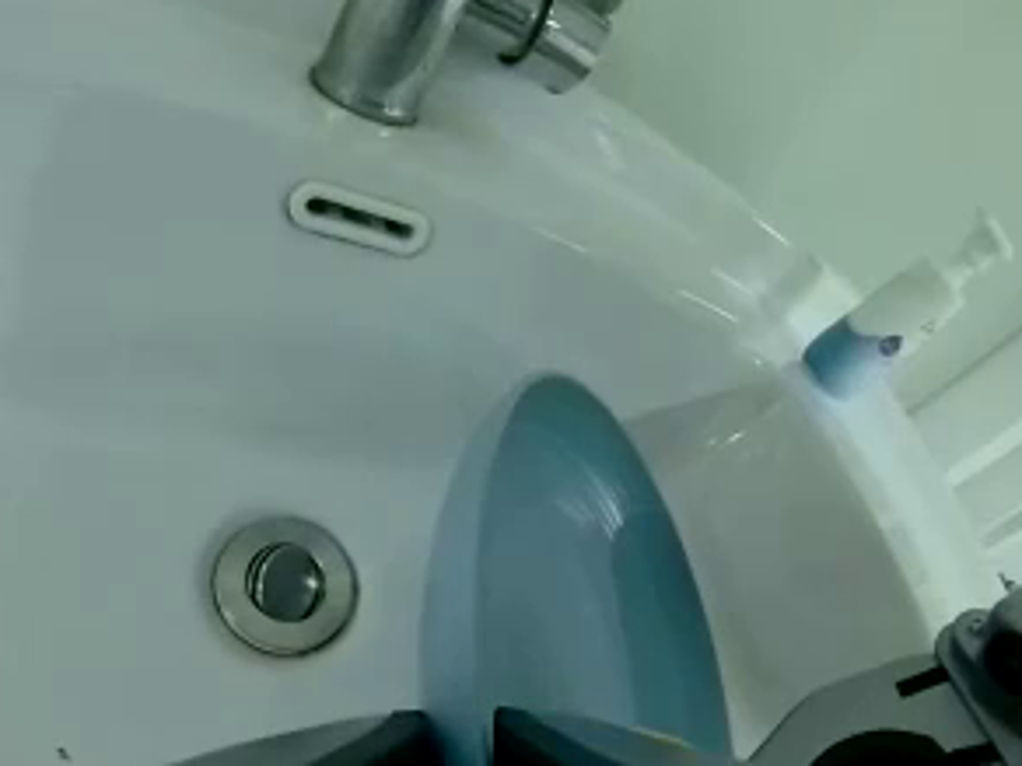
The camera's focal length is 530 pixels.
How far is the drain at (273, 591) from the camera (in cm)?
23.4
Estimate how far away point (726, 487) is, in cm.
33.5
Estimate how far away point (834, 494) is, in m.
0.287
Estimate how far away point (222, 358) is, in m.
0.209
